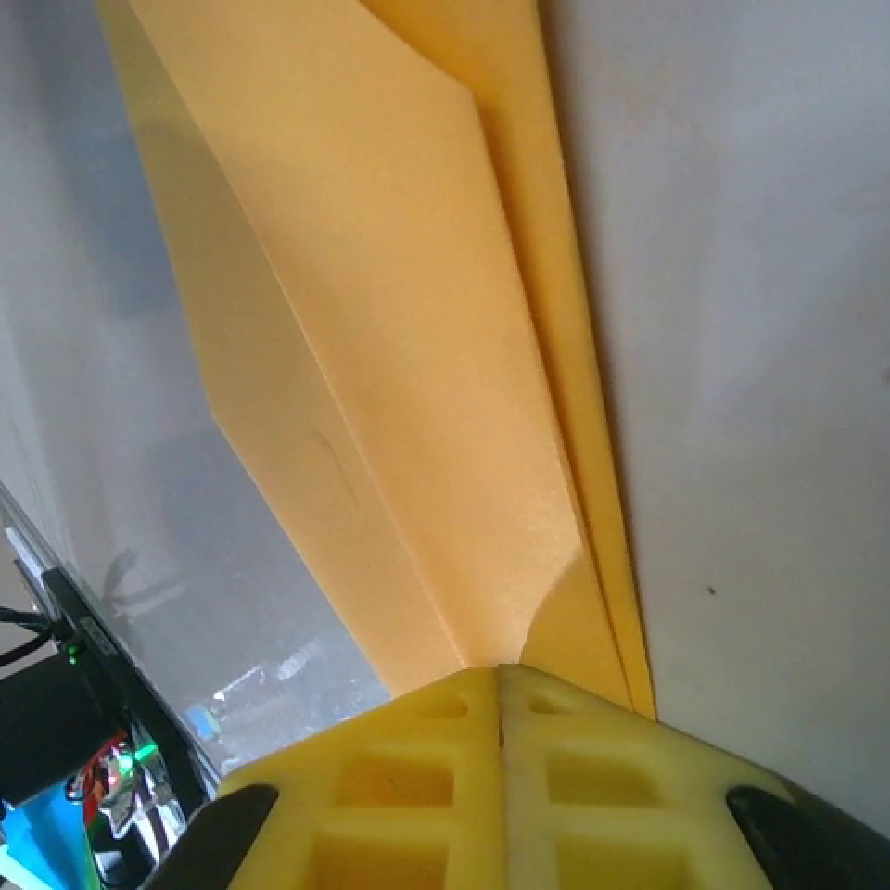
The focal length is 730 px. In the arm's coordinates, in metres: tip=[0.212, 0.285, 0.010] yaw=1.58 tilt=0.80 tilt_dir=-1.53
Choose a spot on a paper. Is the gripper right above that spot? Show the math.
Paper: at (405, 371)
Where the gripper would land: (515, 697)
Offset right in the picture: about -0.017 m
Offset up in the picture: about 0.041 m
Picture right, in the arm's axes = (cos(yaw), sin(yaw)) = (cos(1.58), sin(1.58)) = (-0.009, 1.000)
Picture up, in the arm's axes = (-sin(yaw), cos(yaw)) = (-1.000, -0.009)
Move = offset right * picture right + offset up * picture up = -0.017 * (-0.009, 1.000) + 0.041 * (-1.000, -0.009) = (-0.041, -0.017) m
Target = tip + move = (0.212, 0.285) + (-0.041, -0.017) = (0.171, 0.268) m
Distance to move = sqrt((-0.041)^2 + (-0.017)^2) = 0.044 m
Lined up (within 0.02 m)? 0.044 >= 0.02, so no
